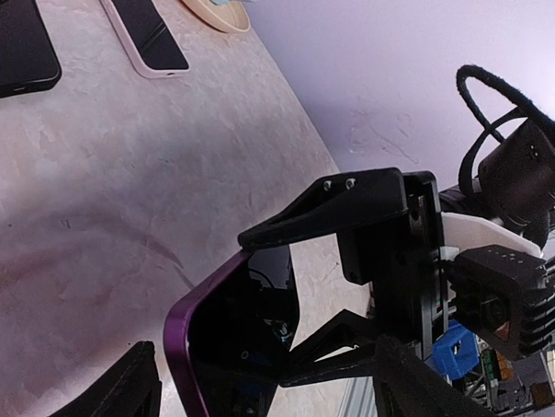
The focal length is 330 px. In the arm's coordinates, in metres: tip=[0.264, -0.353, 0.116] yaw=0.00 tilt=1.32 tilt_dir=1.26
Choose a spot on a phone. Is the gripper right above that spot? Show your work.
Phone: at (229, 343)
Where the gripper would land: (224, 364)
Error right in the image ≈ 0.002 m
Error up in the image ≈ 0.008 m
Image right, in the arm's axes = (cos(yaw), sin(yaw)) = (cos(0.00), sin(0.00)) = (1.000, 0.000)
Image up, in the arm's axes = (-sin(yaw), cos(yaw)) = (0.000, 1.000)
Move = error right × image right + error up × image up = 0.002 × (1.000, 0.000) + 0.008 × (0.000, 1.000) = (0.002, 0.008) m
Goal = tip + move = (0.264, -0.353) + (0.002, 0.008) = (0.266, -0.345) m
Distance to move = √(0.002² + 0.008²) = 0.008 m
Lined up (within 0.02 m)? 0.008 < 0.02, so yes
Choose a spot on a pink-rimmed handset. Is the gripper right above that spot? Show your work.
Pink-rimmed handset: at (140, 21)
Where the gripper would land: (224, 364)
Error right in the image ≈ -0.086 m
Error up in the image ≈ 0.302 m
Image right, in the arm's axes = (cos(yaw), sin(yaw)) = (cos(0.00), sin(0.00)) = (1.000, 0.000)
Image up, in the arm's axes = (-sin(yaw), cos(yaw)) = (0.000, 1.000)
Move = error right × image right + error up × image up = -0.086 × (1.000, 0.000) + 0.302 × (0.000, 1.000) = (-0.086, 0.302) m
Goal = tip + move = (0.264, -0.353) + (-0.086, 0.302) = (0.178, -0.051) m
Distance to move = √((-0.086)² + 0.302²) = 0.314 m
Lined up (within 0.02 m)? 0.314 ≥ 0.02, so no
